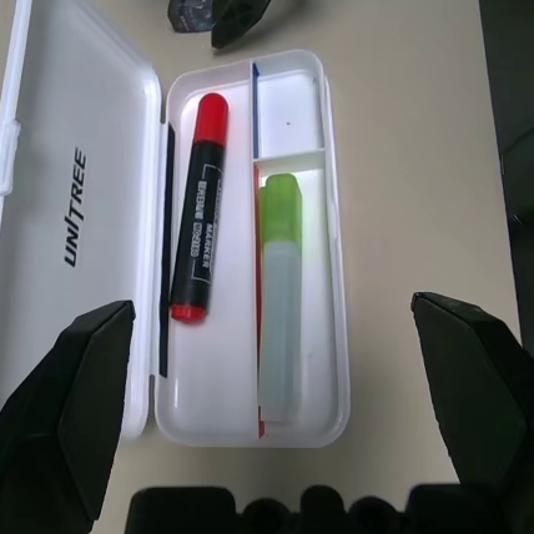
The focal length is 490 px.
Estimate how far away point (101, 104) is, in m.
0.229
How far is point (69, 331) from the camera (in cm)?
10.0
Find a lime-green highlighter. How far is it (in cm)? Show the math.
Pixel: (281, 197)
Opposite edges: (279, 421), (281, 174)
Span in the image = sqrt((281 - 279)**2 + (421 - 174)**2) = 247 px
Physical span ~ 11.1 cm
Distance from the camera = focal length * physical span / span in the image = 490 * 11.1 / 247 = 22.0 cm
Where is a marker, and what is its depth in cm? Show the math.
Pixel: (192, 278)
Opposite edges: (184, 205), (218, 210)
Span in the image = sqrt((218 - 184)**2 + (210 - 205)**2) = 34 px
Physical span ~ 1.7 cm
Distance from the camera = focal length * physical span / span in the image = 490 * 1.7 / 34 = 24.5 cm
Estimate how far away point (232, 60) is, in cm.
28.3
